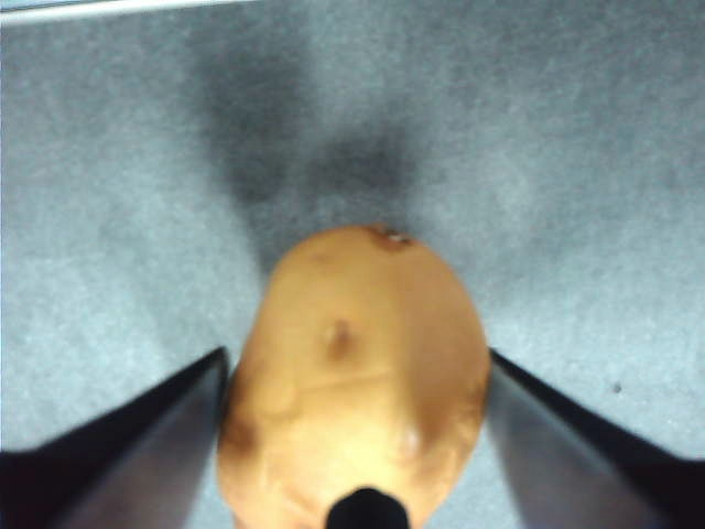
Work out how far the potato at column 353, row 376 is from the camera's viewpoint. In inches, please. Roughly is fine. (Use missing if it's out of view.) The potato at column 353, row 376 appears at a camera distance of 4 inches.
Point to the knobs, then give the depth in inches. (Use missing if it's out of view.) missing
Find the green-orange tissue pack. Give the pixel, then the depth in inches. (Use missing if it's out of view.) missing
